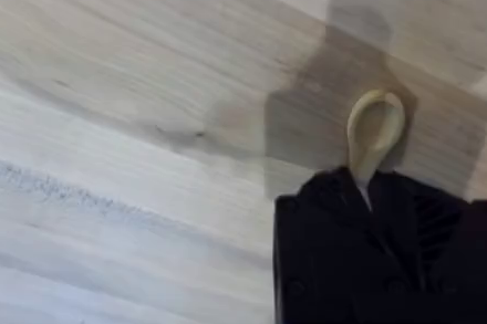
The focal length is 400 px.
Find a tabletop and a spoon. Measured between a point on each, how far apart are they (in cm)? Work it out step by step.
Tabletop: pixel (84, 114), depth ≈ 19.4 cm
Spoon: pixel (374, 133), depth ≈ 19.2 cm
Difference across the image ≈ 13.9 cm
Depth difference = 19.4 − 19.2 = 0.2 cm
Straight-line distance = √(difference across the image² + depth difference²) = √(13.9² + 0.2²) = 13.9 cm
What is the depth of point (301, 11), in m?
0.163
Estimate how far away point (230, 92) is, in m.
0.184
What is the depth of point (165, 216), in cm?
23.0
